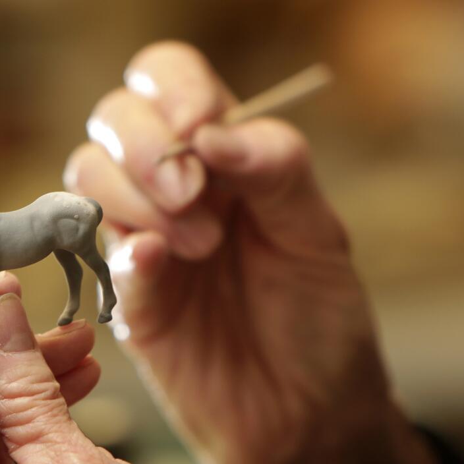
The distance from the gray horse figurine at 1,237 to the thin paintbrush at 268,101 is 17.6 centimetres.
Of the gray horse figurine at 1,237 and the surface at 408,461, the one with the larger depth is the surface at 408,461.
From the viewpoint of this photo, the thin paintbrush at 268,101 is 50.0 centimetres away.
